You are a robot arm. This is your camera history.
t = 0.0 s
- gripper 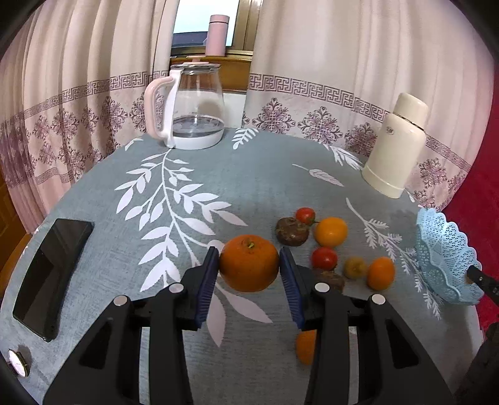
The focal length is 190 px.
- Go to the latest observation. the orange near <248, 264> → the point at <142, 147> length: 386 mm.
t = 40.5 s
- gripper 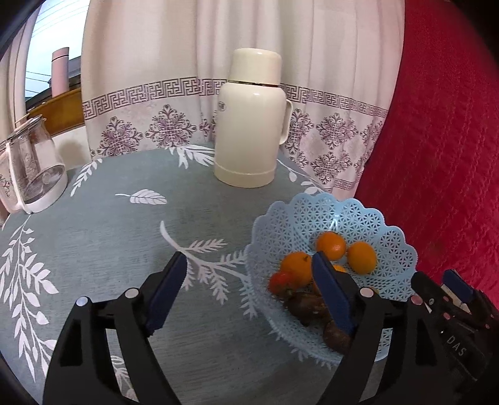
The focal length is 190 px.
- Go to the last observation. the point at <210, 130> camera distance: 527 mm.
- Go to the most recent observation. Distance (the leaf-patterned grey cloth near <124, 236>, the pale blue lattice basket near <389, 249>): 363 mm.
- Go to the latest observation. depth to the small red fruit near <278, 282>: 166 mm.
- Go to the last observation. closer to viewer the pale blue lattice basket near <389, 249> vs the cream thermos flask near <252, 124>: The pale blue lattice basket.
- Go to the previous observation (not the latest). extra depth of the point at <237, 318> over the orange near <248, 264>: 40 mm.
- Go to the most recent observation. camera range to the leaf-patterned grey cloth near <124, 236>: 223 mm.
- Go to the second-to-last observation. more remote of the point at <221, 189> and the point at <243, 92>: The point at <243, 92>.
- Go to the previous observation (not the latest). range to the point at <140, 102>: 472 mm.
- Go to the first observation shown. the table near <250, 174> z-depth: 333 mm.
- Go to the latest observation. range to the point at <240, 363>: 127 mm.
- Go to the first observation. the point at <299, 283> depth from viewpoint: 83 mm.
